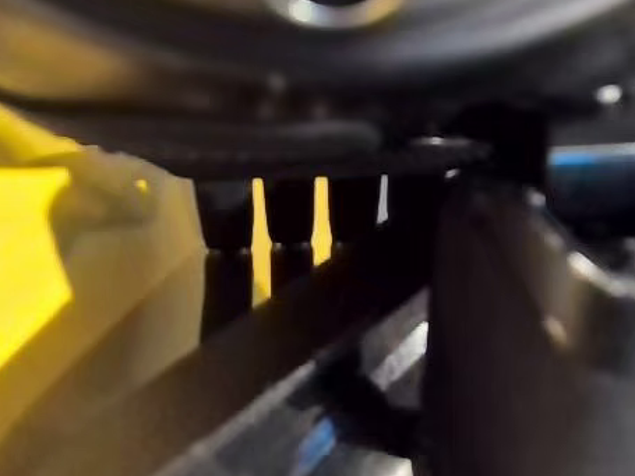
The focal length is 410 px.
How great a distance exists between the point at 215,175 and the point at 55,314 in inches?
2.52

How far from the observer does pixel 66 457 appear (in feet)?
0.222

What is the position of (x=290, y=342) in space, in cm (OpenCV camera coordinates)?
(-0.4, 1.8, 7.1)

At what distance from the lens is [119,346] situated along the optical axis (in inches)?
4.32

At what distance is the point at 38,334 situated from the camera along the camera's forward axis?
4.07 inches

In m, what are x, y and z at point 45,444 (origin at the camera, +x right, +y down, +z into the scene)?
(-0.052, 0.040, 0.081)

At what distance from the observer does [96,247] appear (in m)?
0.122

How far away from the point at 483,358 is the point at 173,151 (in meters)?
0.055

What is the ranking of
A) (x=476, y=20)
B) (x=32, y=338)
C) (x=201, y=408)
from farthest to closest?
1. (x=32, y=338)
2. (x=201, y=408)
3. (x=476, y=20)

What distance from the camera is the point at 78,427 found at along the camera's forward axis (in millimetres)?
75

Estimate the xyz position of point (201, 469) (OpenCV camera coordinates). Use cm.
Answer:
(-1.9, 3.8, 6.9)

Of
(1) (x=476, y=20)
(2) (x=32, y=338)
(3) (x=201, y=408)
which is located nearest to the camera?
(1) (x=476, y=20)

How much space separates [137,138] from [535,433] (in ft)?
0.218

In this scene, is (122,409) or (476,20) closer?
(476,20)

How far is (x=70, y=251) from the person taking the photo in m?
0.116

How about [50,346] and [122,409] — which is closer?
[122,409]

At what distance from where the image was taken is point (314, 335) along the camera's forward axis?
0.071m

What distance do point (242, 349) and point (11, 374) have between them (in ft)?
0.206

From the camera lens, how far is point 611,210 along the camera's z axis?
0.049m

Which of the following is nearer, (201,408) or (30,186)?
(201,408)

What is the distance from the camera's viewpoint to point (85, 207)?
0.122m

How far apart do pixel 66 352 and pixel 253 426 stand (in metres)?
0.062

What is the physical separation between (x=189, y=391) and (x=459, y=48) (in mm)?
64
